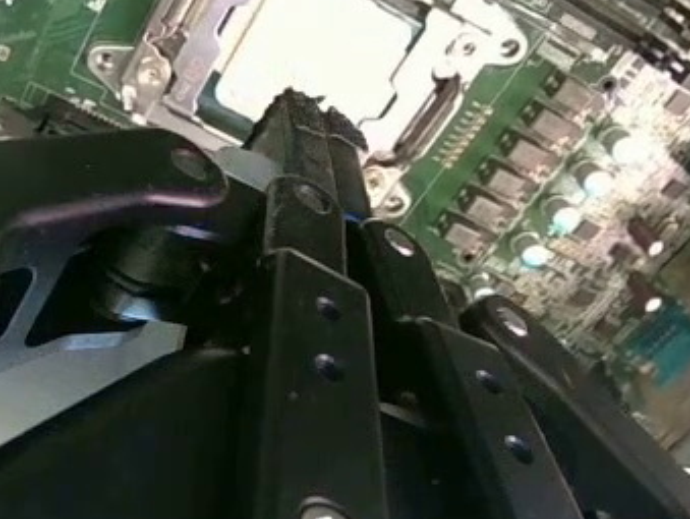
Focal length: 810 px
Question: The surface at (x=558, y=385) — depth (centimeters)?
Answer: 11.1 centimeters

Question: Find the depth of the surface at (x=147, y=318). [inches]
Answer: 4.2 inches

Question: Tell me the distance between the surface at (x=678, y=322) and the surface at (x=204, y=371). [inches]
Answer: 9.1 inches

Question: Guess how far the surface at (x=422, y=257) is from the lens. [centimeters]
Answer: 12.7 centimeters

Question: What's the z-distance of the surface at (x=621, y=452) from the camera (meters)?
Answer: 0.104 meters

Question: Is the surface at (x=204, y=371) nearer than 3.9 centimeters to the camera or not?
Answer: nope

